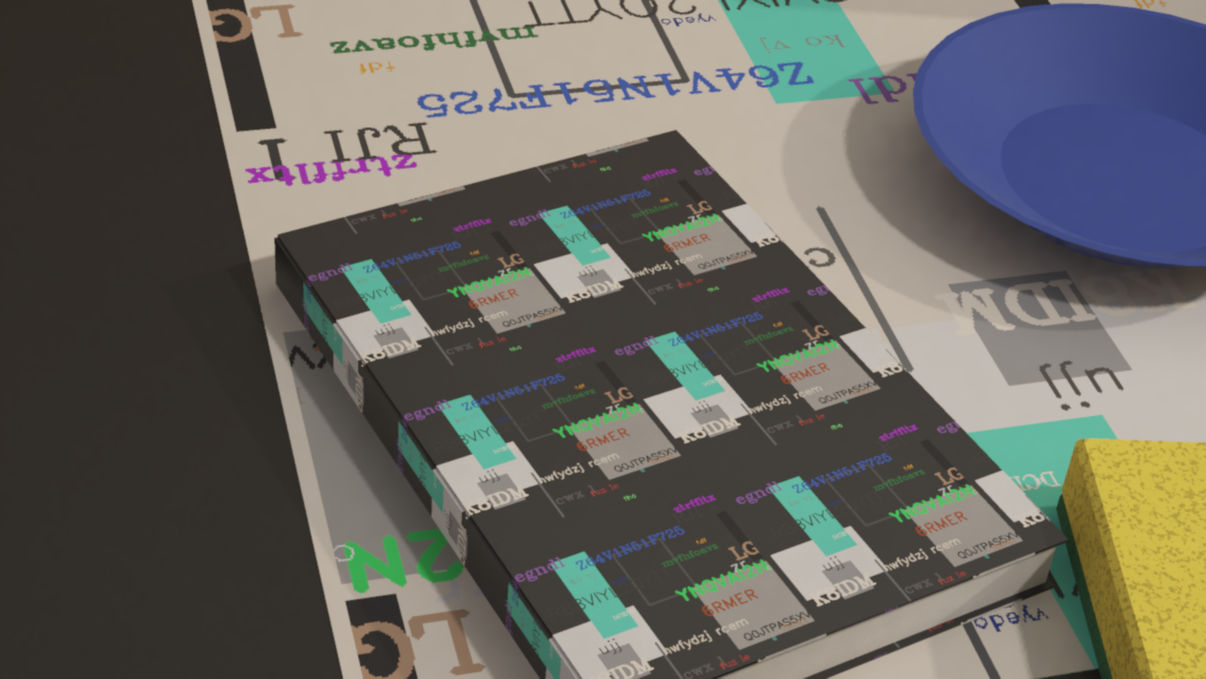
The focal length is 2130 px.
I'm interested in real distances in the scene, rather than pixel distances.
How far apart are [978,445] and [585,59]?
23.5cm

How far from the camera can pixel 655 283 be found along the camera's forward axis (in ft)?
2.041

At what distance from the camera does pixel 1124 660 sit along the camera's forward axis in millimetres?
523

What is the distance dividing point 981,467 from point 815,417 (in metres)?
0.047

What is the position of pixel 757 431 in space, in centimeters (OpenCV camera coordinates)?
(4.2, 2.5, 57.6)

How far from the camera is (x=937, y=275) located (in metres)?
0.665

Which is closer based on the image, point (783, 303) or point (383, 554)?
point (383, 554)

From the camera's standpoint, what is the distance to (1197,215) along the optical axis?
693mm

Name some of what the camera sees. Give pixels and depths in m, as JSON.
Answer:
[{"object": "book", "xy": [658, 425], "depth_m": 0.575}]

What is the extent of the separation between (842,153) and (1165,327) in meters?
0.124

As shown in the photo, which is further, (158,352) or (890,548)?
(158,352)

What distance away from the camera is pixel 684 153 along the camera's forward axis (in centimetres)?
67.4

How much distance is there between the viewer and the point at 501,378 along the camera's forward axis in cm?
58.5

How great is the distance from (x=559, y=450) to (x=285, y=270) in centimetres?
11.4

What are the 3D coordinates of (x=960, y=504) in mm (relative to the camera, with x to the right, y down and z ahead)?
(94, 43, 561)

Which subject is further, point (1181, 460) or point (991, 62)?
point (991, 62)

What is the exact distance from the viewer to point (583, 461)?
0.563 metres

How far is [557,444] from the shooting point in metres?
0.567
